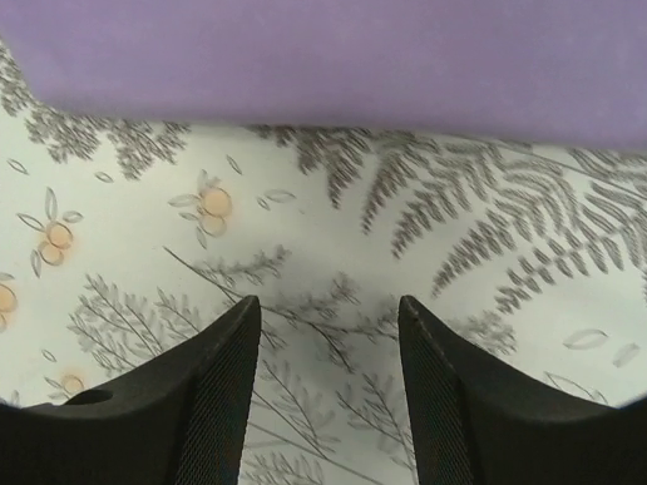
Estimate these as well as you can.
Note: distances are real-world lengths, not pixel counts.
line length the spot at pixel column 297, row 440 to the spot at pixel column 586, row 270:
11.4 cm
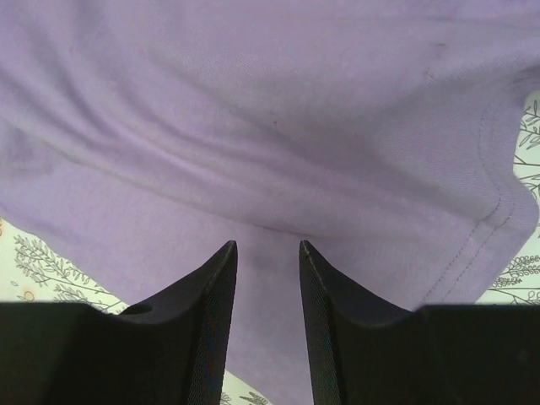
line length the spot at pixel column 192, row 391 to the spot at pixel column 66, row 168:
18.3 cm
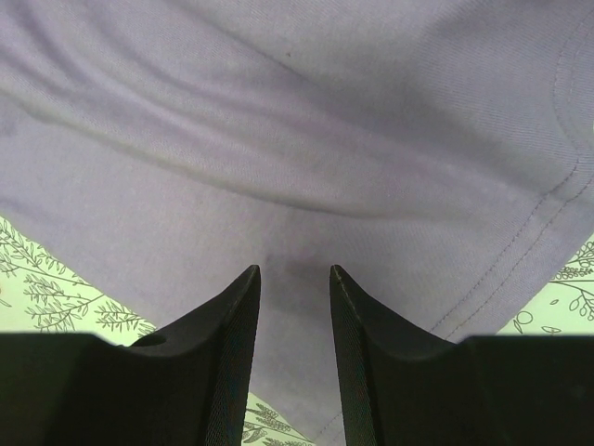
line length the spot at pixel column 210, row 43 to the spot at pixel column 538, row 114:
12.6 cm
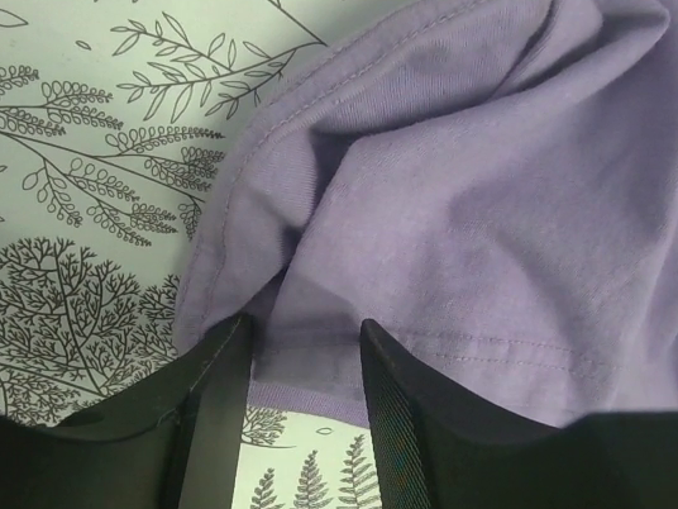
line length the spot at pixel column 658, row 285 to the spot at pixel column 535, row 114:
9.6 cm
